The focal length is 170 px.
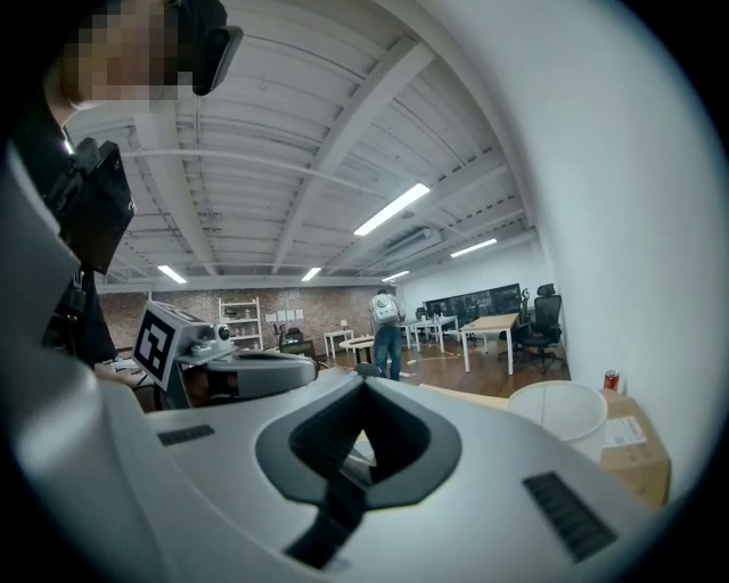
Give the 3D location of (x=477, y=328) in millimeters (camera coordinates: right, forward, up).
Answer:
(1728, 2316, -598)

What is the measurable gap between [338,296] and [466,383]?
3810 millimetres

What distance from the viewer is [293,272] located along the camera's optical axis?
460.5cm

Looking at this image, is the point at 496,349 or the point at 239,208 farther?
the point at 496,349

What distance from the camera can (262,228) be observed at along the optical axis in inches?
112.53

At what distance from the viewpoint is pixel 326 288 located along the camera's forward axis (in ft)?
16.066

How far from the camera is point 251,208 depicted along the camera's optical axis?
226.6 centimetres

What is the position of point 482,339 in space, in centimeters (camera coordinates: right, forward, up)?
(301.1, 380.6, -129.2)

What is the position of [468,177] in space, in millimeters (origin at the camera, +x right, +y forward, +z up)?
(1414, 1882, 1520)

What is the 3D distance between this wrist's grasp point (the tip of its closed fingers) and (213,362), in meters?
0.132

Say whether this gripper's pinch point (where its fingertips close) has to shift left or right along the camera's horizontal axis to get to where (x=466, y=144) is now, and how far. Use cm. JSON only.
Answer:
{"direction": "right", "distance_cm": 124.1}

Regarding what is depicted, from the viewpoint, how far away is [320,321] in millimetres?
4700

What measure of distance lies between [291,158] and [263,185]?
0.572m

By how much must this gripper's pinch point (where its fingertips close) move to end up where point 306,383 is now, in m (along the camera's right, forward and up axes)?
(-0.049, 0.045, -0.038)

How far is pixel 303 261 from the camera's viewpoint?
450.7 cm

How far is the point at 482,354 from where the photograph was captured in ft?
9.706

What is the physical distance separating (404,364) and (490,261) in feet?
11.029

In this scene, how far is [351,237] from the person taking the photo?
3.883 m

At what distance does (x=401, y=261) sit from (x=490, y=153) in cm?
342.1

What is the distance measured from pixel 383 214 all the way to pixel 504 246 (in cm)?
357.2

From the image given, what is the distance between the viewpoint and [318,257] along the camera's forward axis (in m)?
4.694

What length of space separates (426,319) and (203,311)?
18.990 ft

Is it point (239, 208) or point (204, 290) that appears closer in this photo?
point (239, 208)

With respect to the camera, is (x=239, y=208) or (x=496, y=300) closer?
(x=239, y=208)

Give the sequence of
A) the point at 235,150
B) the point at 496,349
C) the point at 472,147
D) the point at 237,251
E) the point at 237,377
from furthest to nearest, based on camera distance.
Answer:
the point at 237,251 → the point at 496,349 → the point at 472,147 → the point at 235,150 → the point at 237,377

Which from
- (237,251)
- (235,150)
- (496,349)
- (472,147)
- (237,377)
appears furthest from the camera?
(237,251)

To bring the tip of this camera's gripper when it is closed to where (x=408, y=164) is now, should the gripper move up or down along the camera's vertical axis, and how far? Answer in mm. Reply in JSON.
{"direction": "up", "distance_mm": 1657}
